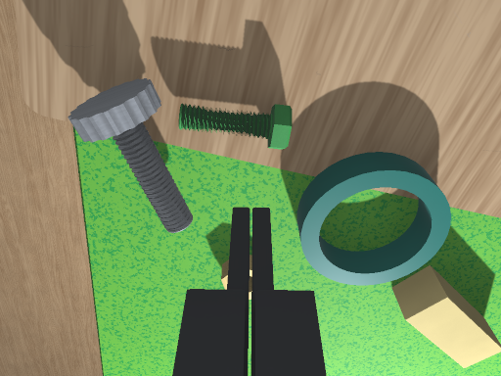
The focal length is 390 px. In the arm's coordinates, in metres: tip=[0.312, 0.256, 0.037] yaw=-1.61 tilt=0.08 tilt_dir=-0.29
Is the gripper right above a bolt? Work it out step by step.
Bolt: pixel (241, 122)
Spot straight below the gripper: (249, 132)
Offset right in the picture: about -0.004 m
Offset up in the picture: about 0.007 m
Picture right, in the arm's axes = (cos(yaw), sin(yaw)) = (cos(-1.61), sin(-1.61)) = (-0.039, -0.999)
Picture up, in the arm's axes = (-sin(yaw), cos(yaw)) = (0.999, -0.039)
Move = offset right * picture right + offset up * picture up = -0.004 * (-0.039, -0.999) + 0.007 * (0.999, -0.039) = (0.007, 0.004) m
Goal = tip + move = (0.312, 0.256) + (0.007, 0.004) = (0.319, 0.260) m
Length of the move = sqrt(0.007^2 + 0.004^2) = 0.008 m
Lined up (within 0.02 m)? 0.008 < 0.02, so yes
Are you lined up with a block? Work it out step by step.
Block: pixel (445, 317)
Spot straight below the gripper: (249, 132)
Offset right in the picture: about 0.154 m
Offset up in the picture: about -0.149 m
Picture right, in the arm's axes = (cos(yaw), sin(yaw)) = (cos(-1.61), sin(-1.61)) = (-0.039, -0.999)
Picture up, in the arm's axes = (-sin(yaw), cos(yaw)) = (0.999, -0.039)
Move = offset right * picture right + offset up * picture up = 0.154 * (-0.039, -0.999) + (-0.149) * (0.999, -0.039) = (-0.155, -0.148) m
Goal = tip + move = (0.312, 0.256) + (-0.155, -0.148) = (0.157, 0.108) m
Length of the move = sqrt((-0.155)^2 + (-0.148)^2) = 0.214 m
Lined up (within 0.02 m)? 0.214 >= 0.02, so no
